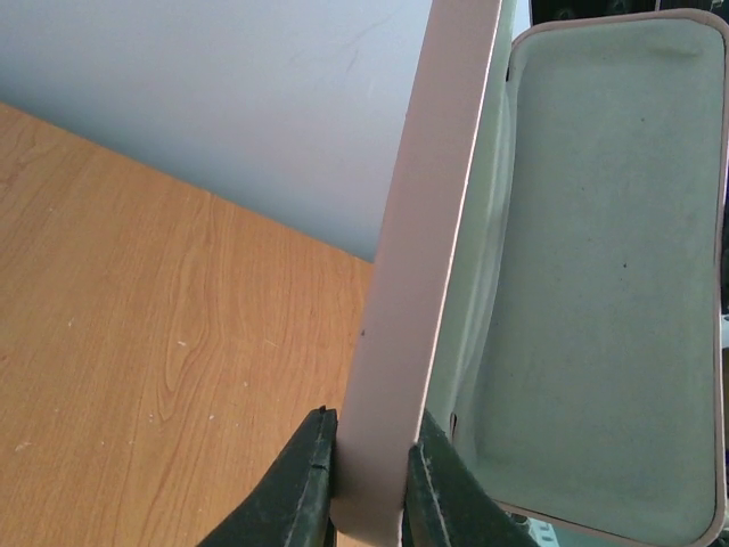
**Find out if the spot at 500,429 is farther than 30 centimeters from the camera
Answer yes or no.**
No.

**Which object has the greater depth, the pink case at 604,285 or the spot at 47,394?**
The farther one is the spot at 47,394.

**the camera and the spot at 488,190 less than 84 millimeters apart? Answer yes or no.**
No.

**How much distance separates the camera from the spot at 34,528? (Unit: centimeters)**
I'd say 26.2 centimeters.

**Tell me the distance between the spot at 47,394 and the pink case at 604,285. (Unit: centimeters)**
It's about 35.5 centimeters.

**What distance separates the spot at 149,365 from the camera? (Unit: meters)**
Roughly 0.371 meters from the viewpoint.

